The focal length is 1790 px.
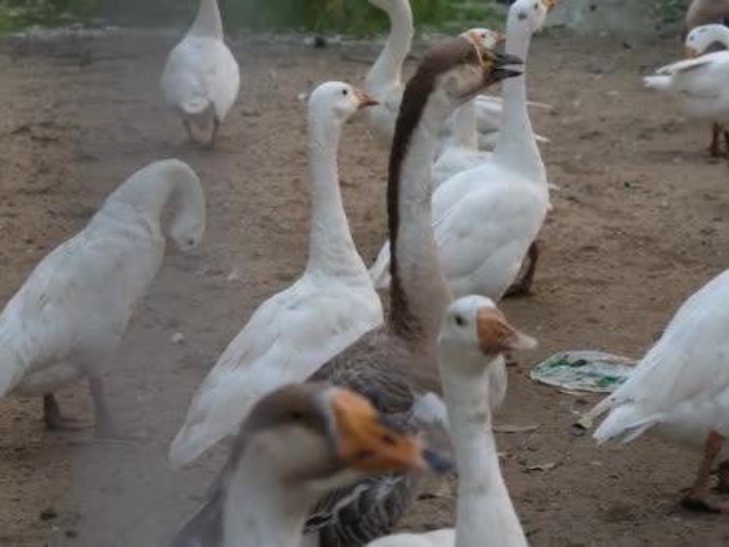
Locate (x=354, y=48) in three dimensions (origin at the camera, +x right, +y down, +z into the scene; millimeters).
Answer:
(-51, -1112, 8852)

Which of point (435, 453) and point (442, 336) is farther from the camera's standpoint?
point (442, 336)

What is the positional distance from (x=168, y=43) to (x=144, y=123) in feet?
1.19

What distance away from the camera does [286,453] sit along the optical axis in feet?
6.32

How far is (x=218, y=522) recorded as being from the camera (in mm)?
2707

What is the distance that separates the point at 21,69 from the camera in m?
8.50

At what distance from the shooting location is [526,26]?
527 centimetres

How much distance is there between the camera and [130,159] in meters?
6.85

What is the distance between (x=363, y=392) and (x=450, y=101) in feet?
2.72

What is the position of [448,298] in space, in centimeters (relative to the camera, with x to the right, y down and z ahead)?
(17, 5, 370)

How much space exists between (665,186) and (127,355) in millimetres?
2648

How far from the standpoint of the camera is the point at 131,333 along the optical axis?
5.02m

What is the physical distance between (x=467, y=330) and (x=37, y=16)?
6746 millimetres

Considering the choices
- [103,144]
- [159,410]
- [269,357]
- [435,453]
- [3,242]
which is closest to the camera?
[435,453]

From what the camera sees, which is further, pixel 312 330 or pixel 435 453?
pixel 312 330

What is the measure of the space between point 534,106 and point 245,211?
1775 millimetres

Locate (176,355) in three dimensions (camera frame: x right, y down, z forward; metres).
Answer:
(-0.50, 0.22, 4.80)

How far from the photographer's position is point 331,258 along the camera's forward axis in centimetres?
396

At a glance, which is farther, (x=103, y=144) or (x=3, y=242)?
(x=103, y=144)

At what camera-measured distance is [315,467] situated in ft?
6.31

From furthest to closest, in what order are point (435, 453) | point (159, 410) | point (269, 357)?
point (159, 410) > point (269, 357) > point (435, 453)

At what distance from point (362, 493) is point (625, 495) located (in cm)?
95

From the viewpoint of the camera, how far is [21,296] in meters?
4.19
